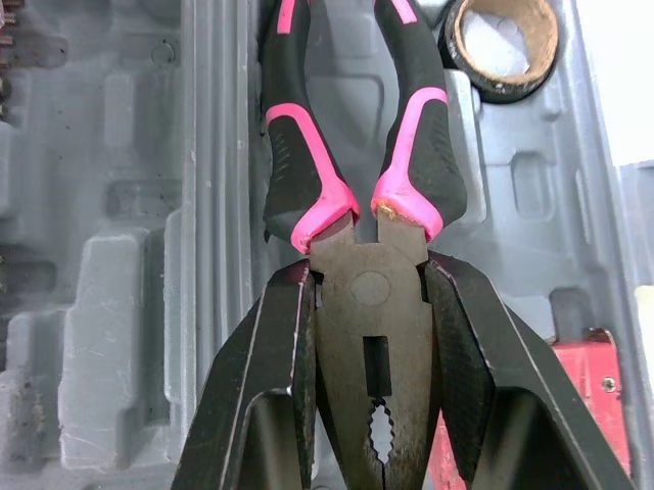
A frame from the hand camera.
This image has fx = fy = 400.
Given the surface at (x=142, y=283) and the surface at (x=400, y=195), the farther one from the lens is the surface at (x=142, y=283).
